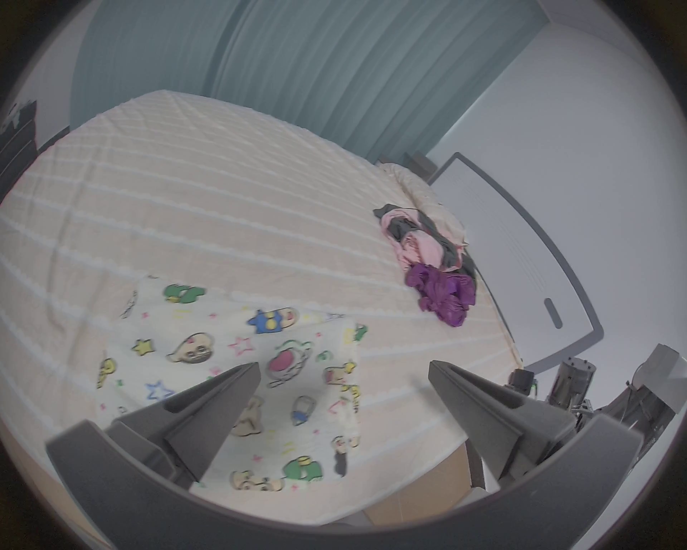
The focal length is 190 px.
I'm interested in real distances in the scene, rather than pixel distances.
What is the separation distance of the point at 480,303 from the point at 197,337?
0.99 m

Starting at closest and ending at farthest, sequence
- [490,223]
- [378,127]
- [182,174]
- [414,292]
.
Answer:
[182,174]
[414,292]
[490,223]
[378,127]

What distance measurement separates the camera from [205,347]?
161 mm

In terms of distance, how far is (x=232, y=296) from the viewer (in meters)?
0.24

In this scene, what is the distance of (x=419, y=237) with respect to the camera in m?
0.52

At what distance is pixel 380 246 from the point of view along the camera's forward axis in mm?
523

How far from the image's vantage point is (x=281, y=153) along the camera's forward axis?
563 mm

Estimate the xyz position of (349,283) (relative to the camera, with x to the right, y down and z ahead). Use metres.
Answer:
(0.015, 0.016, 0.370)

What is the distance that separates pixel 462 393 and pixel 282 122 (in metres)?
1.21

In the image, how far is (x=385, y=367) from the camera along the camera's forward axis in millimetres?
300

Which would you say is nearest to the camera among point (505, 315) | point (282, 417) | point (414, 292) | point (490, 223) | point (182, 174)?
point (282, 417)

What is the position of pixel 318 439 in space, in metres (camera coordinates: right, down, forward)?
(-0.026, 0.181, 0.163)

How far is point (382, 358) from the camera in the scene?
0.31 meters

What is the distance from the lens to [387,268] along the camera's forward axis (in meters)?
0.48

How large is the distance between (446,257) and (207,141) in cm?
80.8

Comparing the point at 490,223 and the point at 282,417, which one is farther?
the point at 490,223

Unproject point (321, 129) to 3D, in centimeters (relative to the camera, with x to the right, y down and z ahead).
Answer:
(-14.7, -105.2, 112.9)

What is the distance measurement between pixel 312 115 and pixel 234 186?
1.13 metres

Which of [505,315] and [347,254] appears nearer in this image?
[347,254]

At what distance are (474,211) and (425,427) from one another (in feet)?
4.05

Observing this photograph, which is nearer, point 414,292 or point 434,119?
point 414,292

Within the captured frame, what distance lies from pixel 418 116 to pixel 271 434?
190.4 cm

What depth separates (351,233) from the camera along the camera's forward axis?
1.579ft
